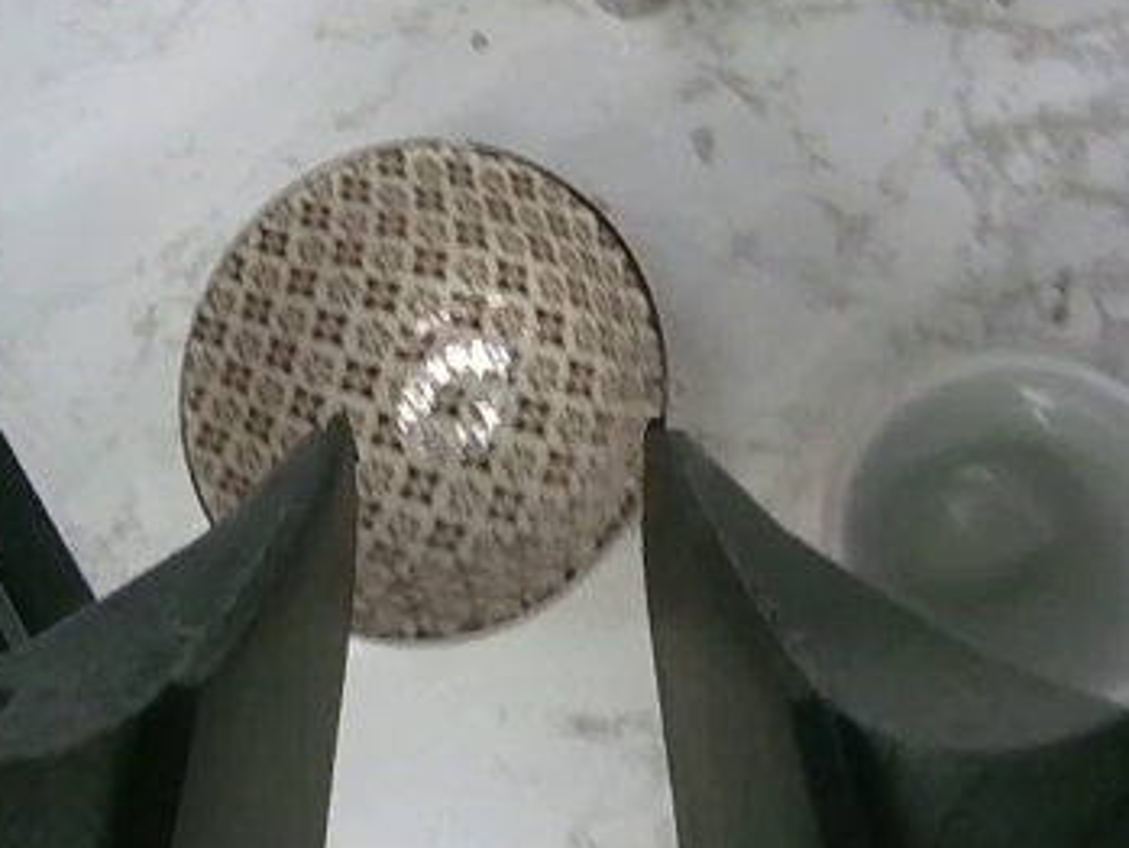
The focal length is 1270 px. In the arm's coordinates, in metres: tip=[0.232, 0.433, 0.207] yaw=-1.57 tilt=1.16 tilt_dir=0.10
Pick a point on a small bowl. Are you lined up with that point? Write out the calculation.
Small bowl: at (425, 360)
Spot straight below the gripper: (668, 573)
Gap right in the image ≈ -0.052 m
Gap up in the image ≈ 0.049 m
Image right, in the arm's axes = (cos(yaw), sin(yaw)) = (cos(-1.57), sin(-1.57)) = (0.001, -1.000)
Image up, in the arm's axes = (-sin(yaw), cos(yaw)) = (1.000, 0.001)
Move = gap right * image right + gap up * image up = -0.052 * (0.001, -1.000) + 0.049 * (1.000, 0.001) = (0.049, 0.052) m
New position = tip + move = (0.232, 0.433) + (0.049, 0.052) = (0.281, 0.485) m
Length of the move = sqrt(0.049^2 + 0.052^2) = 0.071 m
Lined up (within 0.02 m)? 0.071 >= 0.02, so no
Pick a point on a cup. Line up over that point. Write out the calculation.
Cup: at (1023, 522)
Spot straight below the gripper: (668, 573)
Gap right in the image ≈ 0.088 m
Gap up in the image ≈ 0.010 m
Image right, in the arm's axes = (cos(yaw), sin(yaw)) = (cos(-1.57), sin(-1.57)) = (0.001, -1.000)
Image up, in the arm's axes = (-sin(yaw), cos(yaw)) = (1.000, 0.001)
Move = gap right * image right + gap up * image up = 0.088 * (0.001, -1.000) + 0.010 * (1.000, 0.001) = (0.010, -0.088) m
New position = tip + move = (0.232, 0.433) + (0.010, -0.088) = (0.242, 0.345) m
Length of the move = sqrt(0.010^2 + (-0.088)^2) = 0.089 m
Lined up before the move (within 0.02 m)? 0.089 >= 0.02, so no
